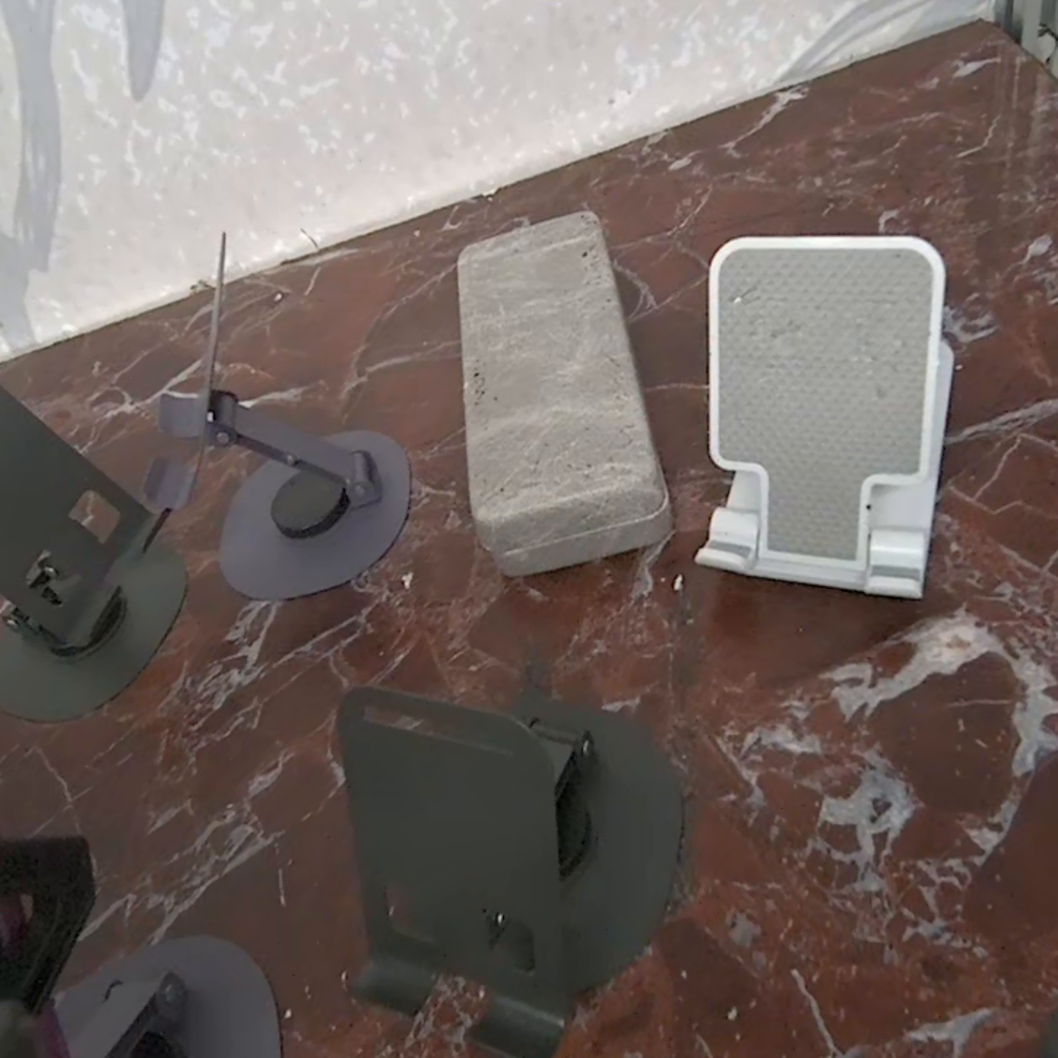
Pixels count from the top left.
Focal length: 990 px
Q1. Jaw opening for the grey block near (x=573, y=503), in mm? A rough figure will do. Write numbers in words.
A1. Sixty-four millimetres.

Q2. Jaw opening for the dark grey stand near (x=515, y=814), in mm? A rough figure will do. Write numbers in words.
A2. Eighty-nine millimetres.

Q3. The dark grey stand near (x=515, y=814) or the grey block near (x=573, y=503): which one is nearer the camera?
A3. The dark grey stand.

